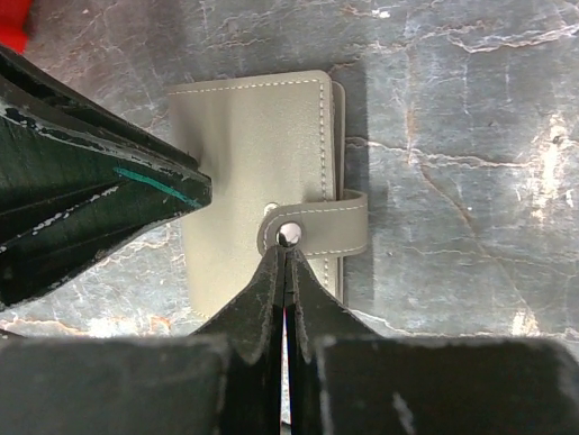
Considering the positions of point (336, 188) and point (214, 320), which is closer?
point (214, 320)

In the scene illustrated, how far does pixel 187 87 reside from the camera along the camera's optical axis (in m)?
0.18

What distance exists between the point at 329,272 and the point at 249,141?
2.35 inches

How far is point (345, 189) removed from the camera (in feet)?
0.58

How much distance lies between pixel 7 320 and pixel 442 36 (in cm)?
31.8

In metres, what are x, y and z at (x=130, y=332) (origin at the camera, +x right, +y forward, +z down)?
(-0.091, 0.252, 0.065)

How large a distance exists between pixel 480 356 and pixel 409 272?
147 millimetres

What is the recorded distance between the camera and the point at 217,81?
168mm

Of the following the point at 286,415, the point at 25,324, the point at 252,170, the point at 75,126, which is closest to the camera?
the point at 286,415

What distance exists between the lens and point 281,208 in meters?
0.16

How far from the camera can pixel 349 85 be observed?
0.548 ft

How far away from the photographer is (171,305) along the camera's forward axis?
0.23 meters

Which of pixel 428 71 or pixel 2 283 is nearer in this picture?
pixel 2 283

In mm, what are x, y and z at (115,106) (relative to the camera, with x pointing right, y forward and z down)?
(-86, 215, -55)

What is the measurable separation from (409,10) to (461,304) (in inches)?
4.36

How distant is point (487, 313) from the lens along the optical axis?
168 mm

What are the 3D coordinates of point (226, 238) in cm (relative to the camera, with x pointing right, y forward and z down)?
(-2.7, 18.7, 0.9)

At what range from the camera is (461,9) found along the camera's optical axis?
14.6 cm

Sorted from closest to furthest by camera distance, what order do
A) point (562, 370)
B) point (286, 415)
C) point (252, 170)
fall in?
point (562, 370), point (286, 415), point (252, 170)

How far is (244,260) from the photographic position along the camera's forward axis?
0.19m

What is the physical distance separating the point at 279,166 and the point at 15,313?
0.24m

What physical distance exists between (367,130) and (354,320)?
0.10m

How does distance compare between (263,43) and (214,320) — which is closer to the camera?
(214,320)
